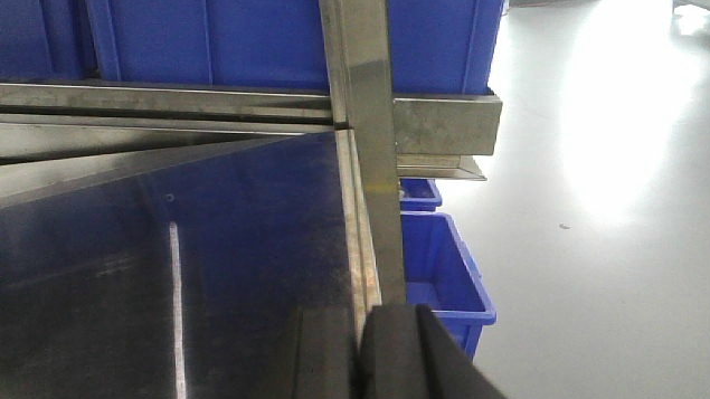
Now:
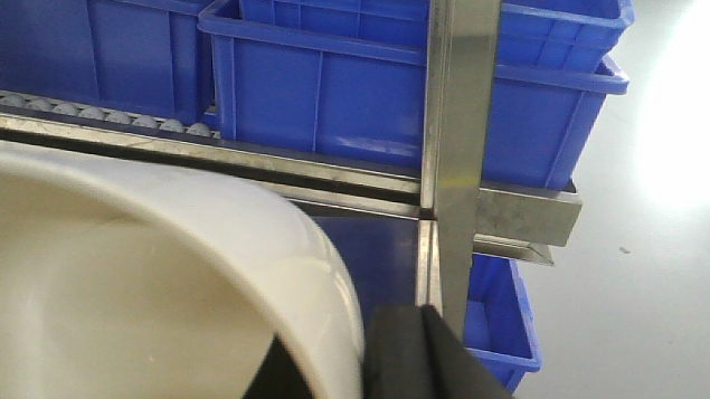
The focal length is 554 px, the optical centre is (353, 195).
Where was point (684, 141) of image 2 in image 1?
[602, 130]
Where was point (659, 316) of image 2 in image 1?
[608, 284]
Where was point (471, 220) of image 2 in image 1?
[389, 123]
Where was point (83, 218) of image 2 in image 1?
out of view
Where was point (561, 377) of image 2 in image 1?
[524, 355]
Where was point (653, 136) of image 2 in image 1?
[573, 130]
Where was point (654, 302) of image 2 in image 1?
[602, 272]
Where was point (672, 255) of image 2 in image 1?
[610, 228]
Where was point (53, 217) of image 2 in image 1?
out of view
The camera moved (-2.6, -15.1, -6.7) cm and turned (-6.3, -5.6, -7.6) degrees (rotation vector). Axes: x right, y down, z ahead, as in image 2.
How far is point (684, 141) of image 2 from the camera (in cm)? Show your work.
Same point in image 1: (602, 130)
Lens distortion: small
With the camera's turn undone = (602, 130) rotated by (6.3, 5.6, 7.6) degrees = (686, 102)
Disparity in y = 102 − 141 = -39 px
Pixels from centre = 102 − 195 = -93 px
Depth = (focal length × move down − pixels from centre × move ahead) / disparity = (554 × (-15.1) − (-93) × (-6.7)) / (-39) = (-8365.4 − 623.1) / (-39) = -8988.5 / (-39) = 230.5 cm
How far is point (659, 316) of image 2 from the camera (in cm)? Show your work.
Same point in image 1: (608, 284)
Lens distortion: small
With the camera's turn undone = (608, 284) rotated by (6.3, 5.6, 7.6) degrees = (661, 263)
Disparity in y = 263 − 316 = -53 px
Pixels from centre = 263 − 195 = 68 px
Depth = (focal length × move down − pixels from centre × move ahead) / disparity = (554 × (-15.1) − 68 × (-6.7)) / (-53) = (-8365.4 − (-455.6)) / (-53) = -7909.8 / (-53) = 149.2 cm
